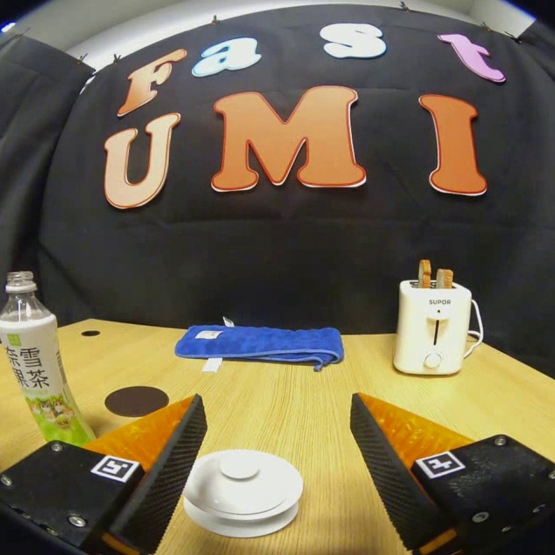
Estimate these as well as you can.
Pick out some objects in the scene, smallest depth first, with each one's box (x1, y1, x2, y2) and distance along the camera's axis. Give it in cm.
dark brown round coaster: [105, 386, 169, 417]; 33.0 cm
white toaster: [393, 280, 472, 375]; 39.0 cm
orange letter: [419, 94, 487, 196]; 53.1 cm
blue towel: [175, 325, 343, 371]; 53.2 cm
orange letter: [212, 86, 366, 192]; 58.3 cm
orange letter: [105, 113, 180, 209]; 72.0 cm

